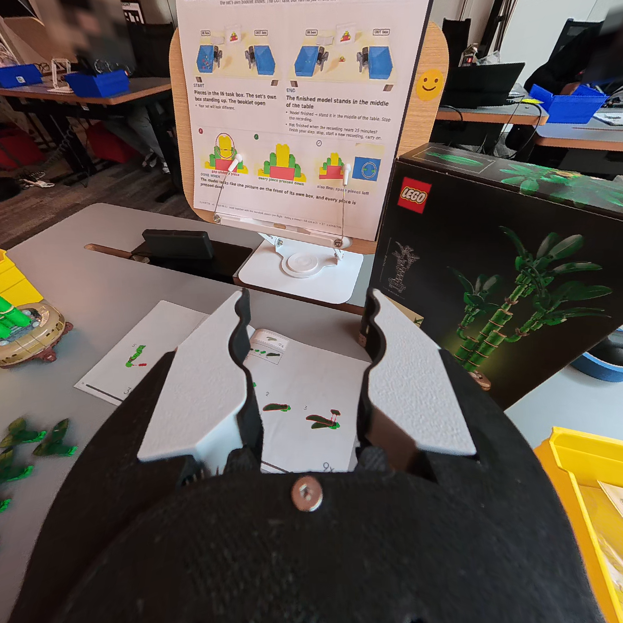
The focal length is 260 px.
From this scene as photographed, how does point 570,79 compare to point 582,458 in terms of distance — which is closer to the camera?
point 582,458

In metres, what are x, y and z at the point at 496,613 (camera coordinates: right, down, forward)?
(0.026, 0.043, 0.037)

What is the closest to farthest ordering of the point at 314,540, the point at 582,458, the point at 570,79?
the point at 314,540 → the point at 582,458 → the point at 570,79

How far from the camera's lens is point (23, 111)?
6.340 feet

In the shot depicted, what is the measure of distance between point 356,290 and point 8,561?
52.4 cm

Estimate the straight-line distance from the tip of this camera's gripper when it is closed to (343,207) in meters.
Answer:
0.215

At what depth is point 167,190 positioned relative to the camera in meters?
2.333

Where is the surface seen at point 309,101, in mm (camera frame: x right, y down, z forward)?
(-2, -243, 303)

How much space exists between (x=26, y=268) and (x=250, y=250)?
18.05 inches

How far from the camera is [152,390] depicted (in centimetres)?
7.6

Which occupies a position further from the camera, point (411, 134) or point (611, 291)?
point (411, 134)

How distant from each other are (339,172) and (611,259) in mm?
264

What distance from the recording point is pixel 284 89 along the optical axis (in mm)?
306

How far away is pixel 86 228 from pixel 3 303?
15.10 inches

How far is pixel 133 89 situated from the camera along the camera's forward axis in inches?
69.91

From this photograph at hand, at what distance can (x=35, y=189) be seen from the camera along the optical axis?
240.3cm

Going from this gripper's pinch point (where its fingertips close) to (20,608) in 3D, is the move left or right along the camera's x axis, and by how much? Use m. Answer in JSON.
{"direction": "left", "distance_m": 0.044}

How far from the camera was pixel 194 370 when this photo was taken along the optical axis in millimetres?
83

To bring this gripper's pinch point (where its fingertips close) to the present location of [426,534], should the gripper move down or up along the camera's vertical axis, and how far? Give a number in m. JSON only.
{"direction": "down", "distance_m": 0.051}

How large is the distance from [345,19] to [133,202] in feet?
8.414

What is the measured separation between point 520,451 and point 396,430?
0.091ft

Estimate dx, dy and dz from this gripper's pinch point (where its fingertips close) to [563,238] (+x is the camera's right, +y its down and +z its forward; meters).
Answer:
(0.168, -0.035, 0.020)

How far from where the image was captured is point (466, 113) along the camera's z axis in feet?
3.608

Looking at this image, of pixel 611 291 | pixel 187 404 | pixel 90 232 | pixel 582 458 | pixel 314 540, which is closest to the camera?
pixel 314 540

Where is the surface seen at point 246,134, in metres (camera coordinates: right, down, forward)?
(-0.086, -0.233, 0.343)

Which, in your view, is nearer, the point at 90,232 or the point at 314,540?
the point at 314,540

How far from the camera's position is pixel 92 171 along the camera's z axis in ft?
8.445
